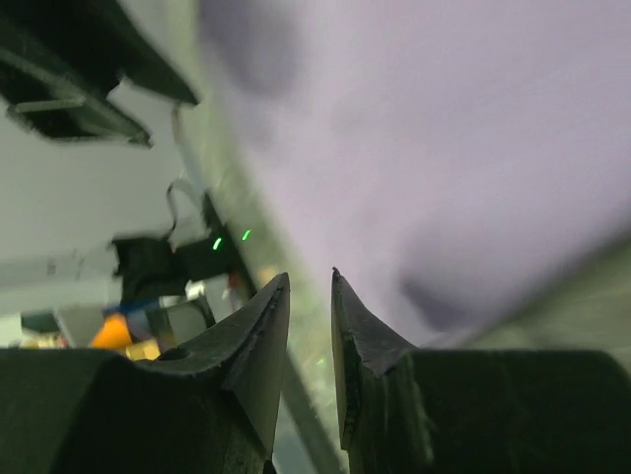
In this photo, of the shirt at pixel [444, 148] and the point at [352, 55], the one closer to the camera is the shirt at pixel [444, 148].
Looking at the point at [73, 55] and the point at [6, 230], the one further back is the point at [6, 230].
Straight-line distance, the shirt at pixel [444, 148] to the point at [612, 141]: 0.056 metres.
